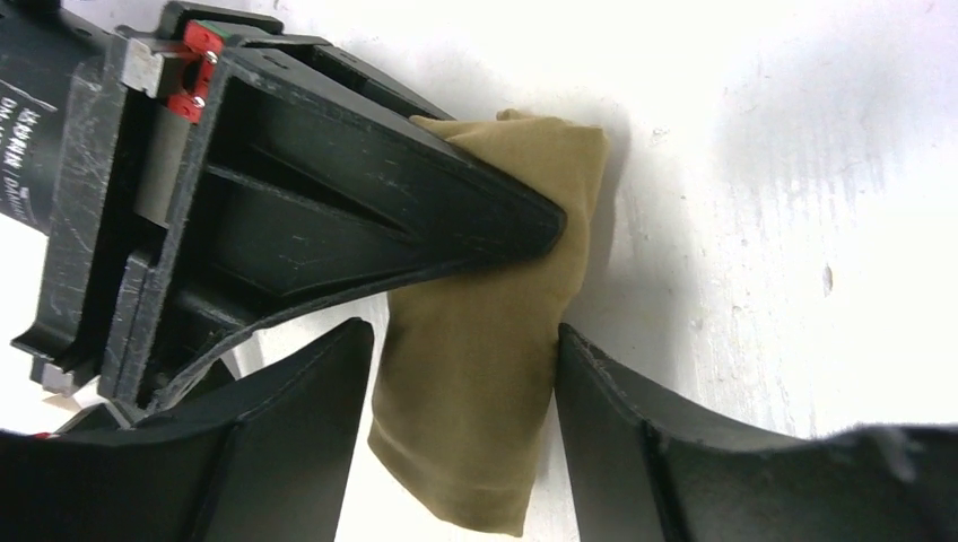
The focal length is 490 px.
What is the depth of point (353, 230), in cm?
11.6
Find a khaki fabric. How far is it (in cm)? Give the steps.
Location: (467, 367)
Endpoints: (389, 302), (557, 331)
Size in pixels = √((557 - 389)² + (331 - 302)²) = 170 px
Real size ≈ 4.7 cm
Distance from the camera = focal length × real size / size in pixels = 490 × 4.7 / 170 = 13.5 cm
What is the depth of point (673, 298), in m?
0.14
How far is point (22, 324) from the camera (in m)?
0.27
